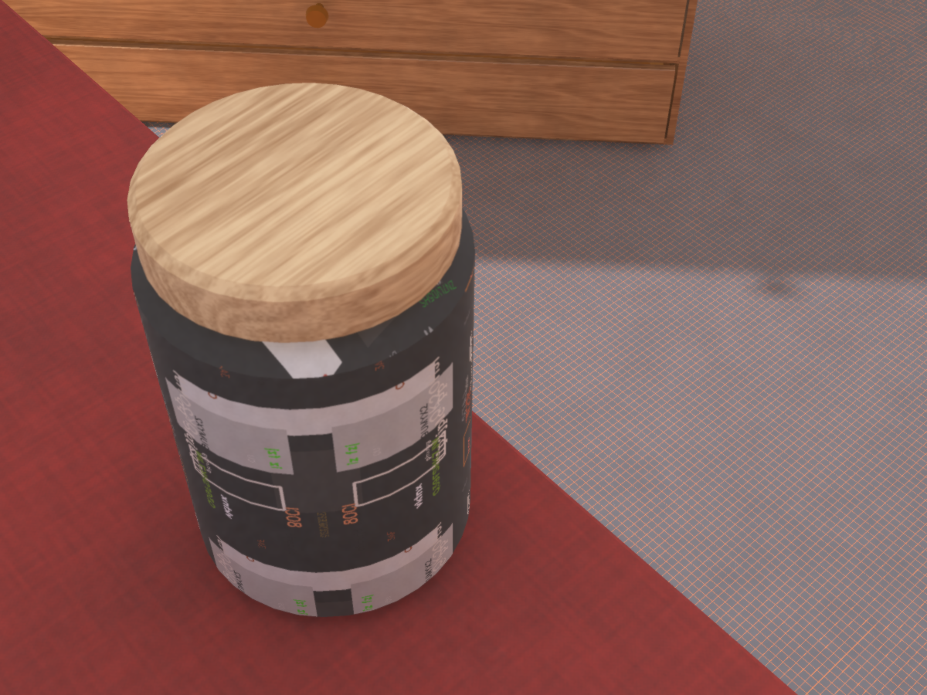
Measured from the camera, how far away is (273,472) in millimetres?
251

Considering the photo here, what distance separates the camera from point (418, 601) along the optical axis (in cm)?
30.5

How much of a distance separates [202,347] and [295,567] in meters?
0.07

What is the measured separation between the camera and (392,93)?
153.8cm

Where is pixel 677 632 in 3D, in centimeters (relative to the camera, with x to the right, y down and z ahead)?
(5.3, 7.1, 30.0)

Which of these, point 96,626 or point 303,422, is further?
point 96,626

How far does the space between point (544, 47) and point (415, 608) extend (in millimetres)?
1253

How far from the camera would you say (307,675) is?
0.29m

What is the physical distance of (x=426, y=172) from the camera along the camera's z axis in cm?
23.9

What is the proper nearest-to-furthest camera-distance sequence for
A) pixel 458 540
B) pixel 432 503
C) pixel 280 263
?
pixel 280 263, pixel 432 503, pixel 458 540

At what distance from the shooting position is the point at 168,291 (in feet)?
0.75

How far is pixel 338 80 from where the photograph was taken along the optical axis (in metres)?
1.53

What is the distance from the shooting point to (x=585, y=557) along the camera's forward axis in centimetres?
31.4

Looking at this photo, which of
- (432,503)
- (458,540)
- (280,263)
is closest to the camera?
(280,263)

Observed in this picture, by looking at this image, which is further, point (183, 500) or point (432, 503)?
point (183, 500)

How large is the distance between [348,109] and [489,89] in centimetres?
130.4

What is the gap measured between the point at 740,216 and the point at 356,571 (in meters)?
1.28

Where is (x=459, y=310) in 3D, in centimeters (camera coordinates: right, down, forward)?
(-0.1, -0.8, 24.5)

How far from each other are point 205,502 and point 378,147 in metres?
0.09

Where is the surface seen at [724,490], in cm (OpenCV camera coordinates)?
(26.4, 14.5, 121.1)

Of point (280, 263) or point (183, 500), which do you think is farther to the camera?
point (183, 500)

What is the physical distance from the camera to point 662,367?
132.1 cm
